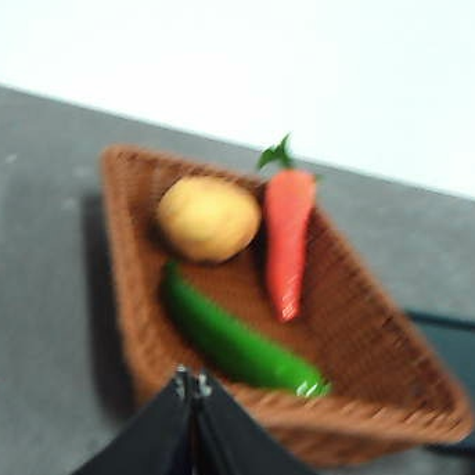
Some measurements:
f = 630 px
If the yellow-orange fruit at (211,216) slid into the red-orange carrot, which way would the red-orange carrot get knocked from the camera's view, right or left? right
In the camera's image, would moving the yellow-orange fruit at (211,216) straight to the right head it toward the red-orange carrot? yes
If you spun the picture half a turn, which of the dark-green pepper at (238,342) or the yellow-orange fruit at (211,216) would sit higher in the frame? the dark-green pepper
